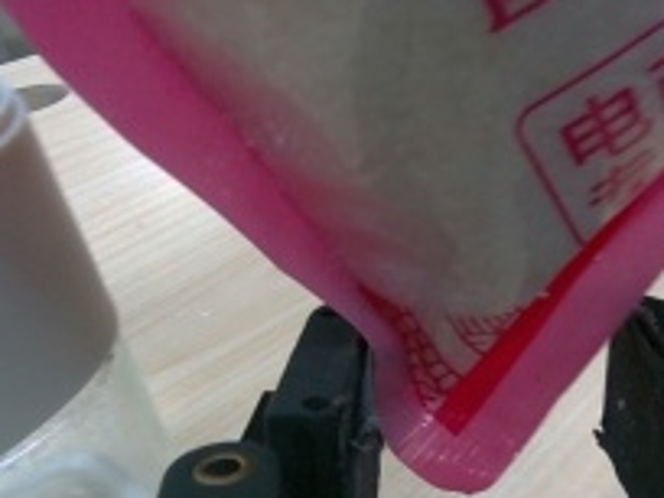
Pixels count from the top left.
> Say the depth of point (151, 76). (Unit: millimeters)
about 68 millimeters
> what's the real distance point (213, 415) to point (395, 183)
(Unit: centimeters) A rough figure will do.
about 13 centimeters
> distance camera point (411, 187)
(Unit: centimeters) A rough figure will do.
about 7 centimeters
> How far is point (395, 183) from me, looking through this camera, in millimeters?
about 70 millimeters
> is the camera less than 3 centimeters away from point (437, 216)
no
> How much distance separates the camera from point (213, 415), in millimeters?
about 186 millimeters
